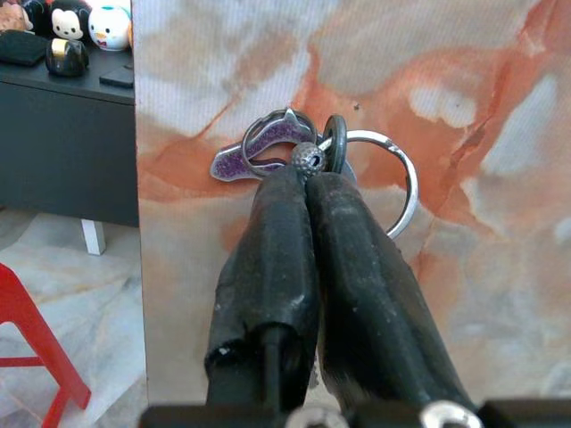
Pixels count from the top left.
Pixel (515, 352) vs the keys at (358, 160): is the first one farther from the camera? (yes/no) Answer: yes
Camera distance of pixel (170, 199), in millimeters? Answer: 135 millimeters
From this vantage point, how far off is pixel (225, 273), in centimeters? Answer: 6.7 centimeters
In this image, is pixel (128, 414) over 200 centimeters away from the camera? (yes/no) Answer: no
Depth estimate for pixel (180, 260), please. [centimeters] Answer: 14.9 centimeters
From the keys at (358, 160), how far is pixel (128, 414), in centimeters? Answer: 89.2 centimeters
